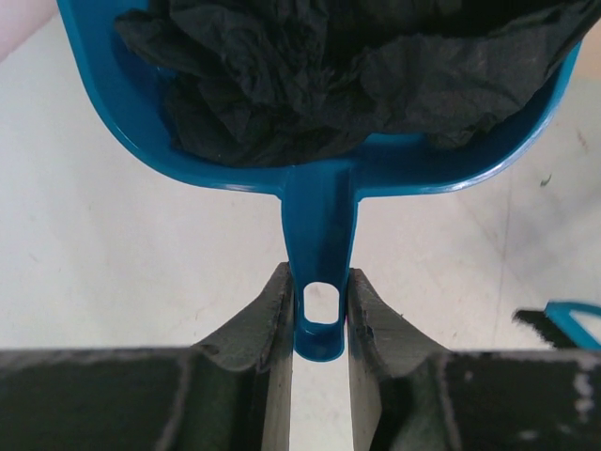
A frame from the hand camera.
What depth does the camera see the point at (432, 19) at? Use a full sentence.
From where the picture was taken, the point at (432, 19) is about 85 mm away.

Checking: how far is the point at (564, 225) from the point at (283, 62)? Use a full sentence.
The actual distance between the point at (564, 225) and the point at (283, 62) is close to 348 mm.

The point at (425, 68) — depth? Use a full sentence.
Relative to the camera, the point at (425, 68) sits at a depth of 78 mm.

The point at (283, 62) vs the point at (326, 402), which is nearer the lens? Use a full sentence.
Of the point at (283, 62) and the point at (326, 402), the camera is closer to the point at (283, 62).

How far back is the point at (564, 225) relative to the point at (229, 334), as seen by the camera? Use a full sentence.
The distance from the camera to the point at (564, 225) exceeds that to the point at (229, 334) by 256 mm.

